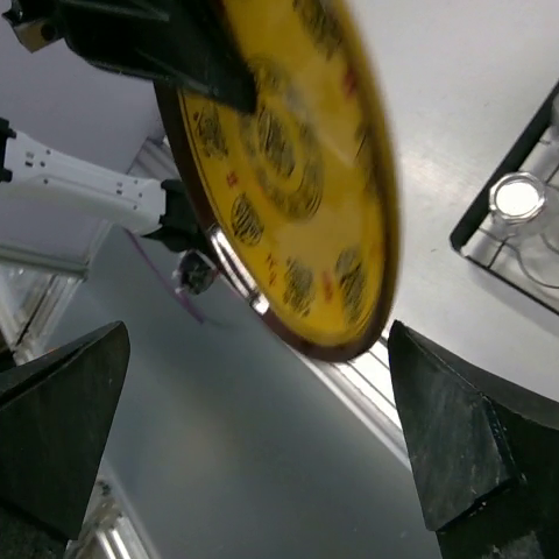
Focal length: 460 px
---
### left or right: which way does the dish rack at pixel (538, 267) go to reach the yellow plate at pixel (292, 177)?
Left.

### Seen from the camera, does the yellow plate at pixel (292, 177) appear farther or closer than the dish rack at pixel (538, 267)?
Closer.

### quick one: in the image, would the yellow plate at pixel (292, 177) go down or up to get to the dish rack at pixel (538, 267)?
Down.

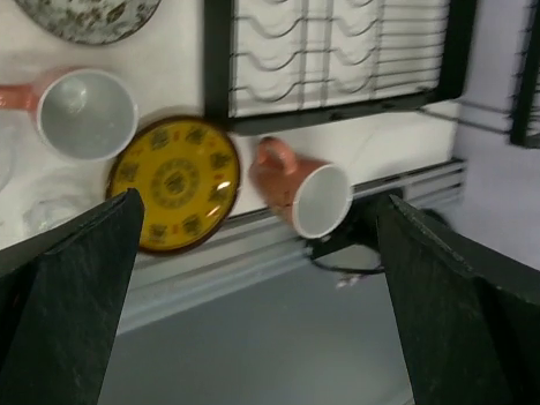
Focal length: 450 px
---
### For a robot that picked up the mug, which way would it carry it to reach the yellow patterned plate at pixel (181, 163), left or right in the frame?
Left.

